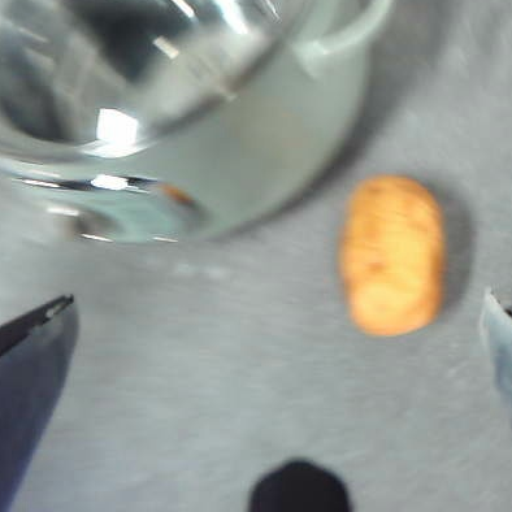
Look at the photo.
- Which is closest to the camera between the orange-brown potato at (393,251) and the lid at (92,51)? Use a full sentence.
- Between the lid at (92,51) and the orange-brown potato at (393,251), the nearer to the camera turns out to be the orange-brown potato.
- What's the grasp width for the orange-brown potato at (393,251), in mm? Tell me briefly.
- Width-wise, the orange-brown potato at (393,251) comes in at 55 millimeters.
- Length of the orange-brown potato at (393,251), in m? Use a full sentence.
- The estimate for the length of the orange-brown potato at (393,251) is 0.088 meters.
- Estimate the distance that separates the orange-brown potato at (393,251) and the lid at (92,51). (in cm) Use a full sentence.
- As the crow flies, the orange-brown potato at (393,251) to the lid at (92,51) is 25.7 centimeters.
